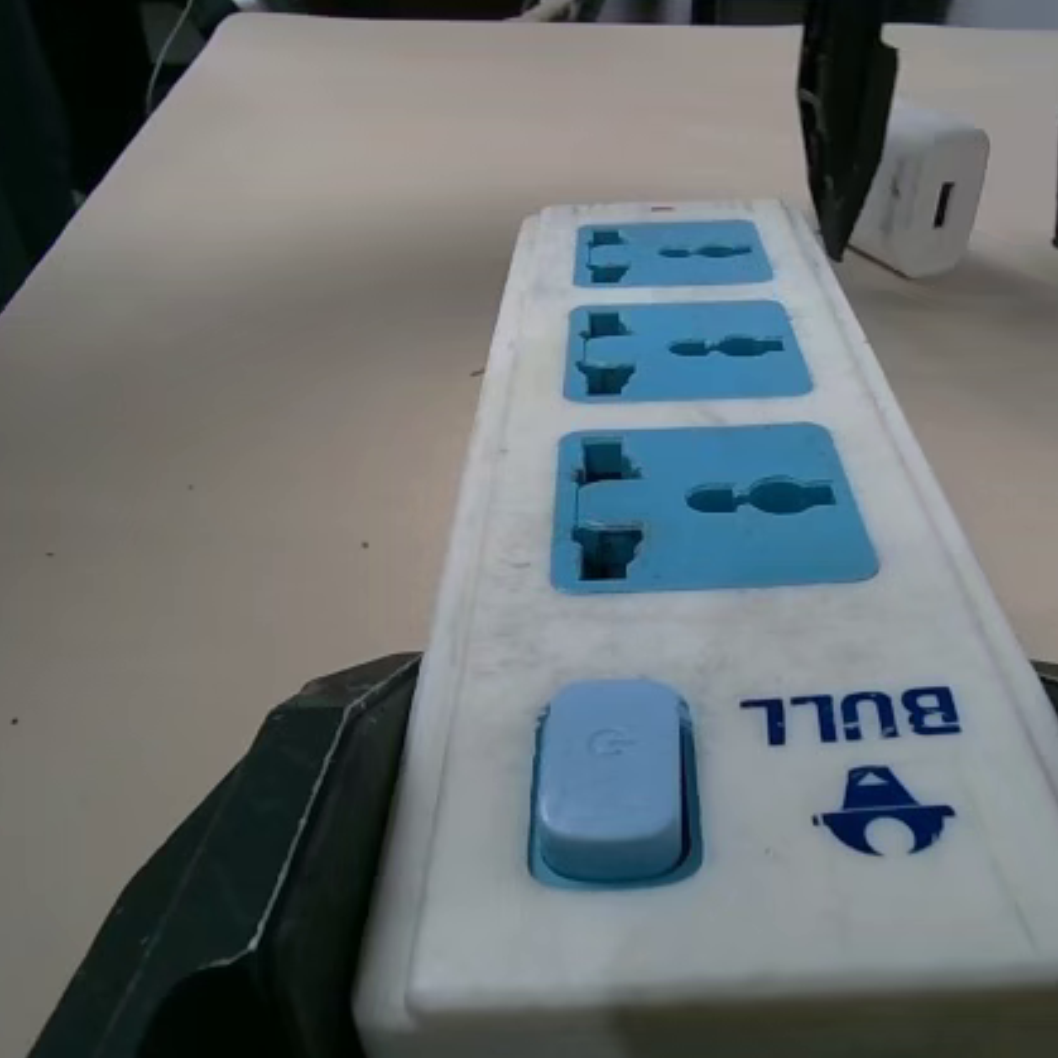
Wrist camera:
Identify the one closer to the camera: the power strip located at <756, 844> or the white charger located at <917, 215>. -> the power strip
